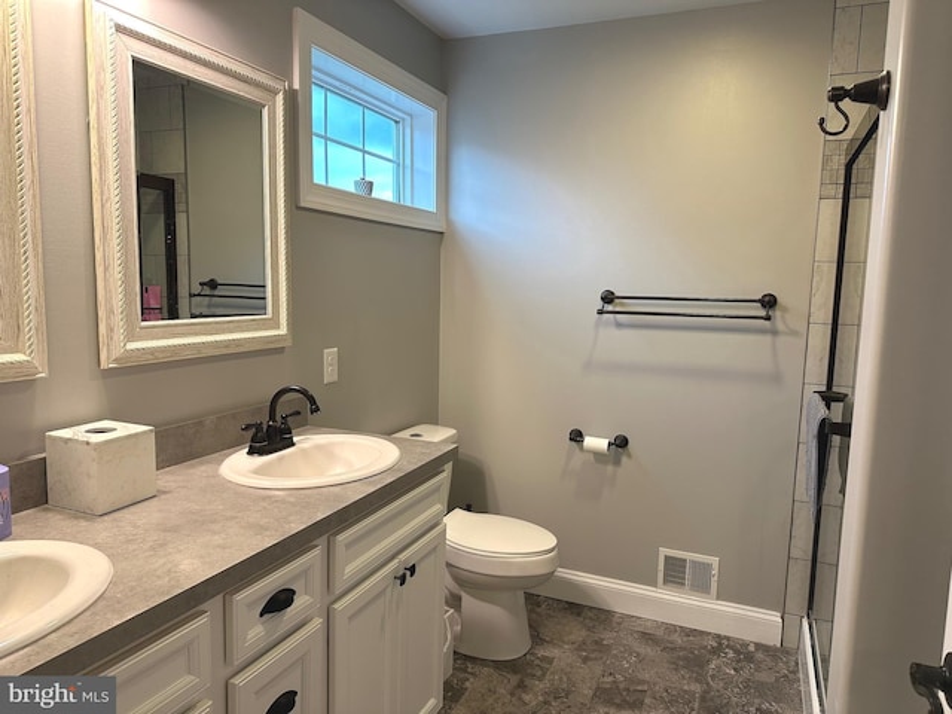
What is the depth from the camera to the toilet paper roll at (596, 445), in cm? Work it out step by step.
Opposite edges: (582, 443), (610, 447)
Actual span across the view ≈ 11.8 cm
Span in pixels = √((610 - 582)² + (447 - 443)²) = 28 px
Focal length ≈ 650 px
Depth = focal length × actual span / span in pixels = 650 × 11.8 / 28 = 273.9 cm
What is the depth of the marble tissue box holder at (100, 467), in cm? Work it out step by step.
Opposite edges: (45, 467), (156, 467)
Actual span across the view ≈ 22.6 cm
Span in pixels = 156 - 45 = 111 px
Depth = focal length × actual span / span in pixels = 650 × 22.6 / 111 = 132.3 cm
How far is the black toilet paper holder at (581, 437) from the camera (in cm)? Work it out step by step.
Opposite edges: (568, 435), (629, 443)
Actual span across the view ≈ 25.8 cm
Span in pixels = √((629 - 568)² + (443 - 435)²) = 62 px
Depth = focal length × actual span / span in pixels = 650 × 25.8 / 62 = 270.5 cm
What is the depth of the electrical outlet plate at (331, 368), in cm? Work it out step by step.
Opposite edges: (330, 347), (331, 383)
Actual span across the view ≈ 12.5 cm
Span in pixels = √((331 - 330)² + (383 - 347)²) = 36 px
Depth = focal length × actual span / span in pixels = 650 × 12.5 / 36 = 225.7 cm
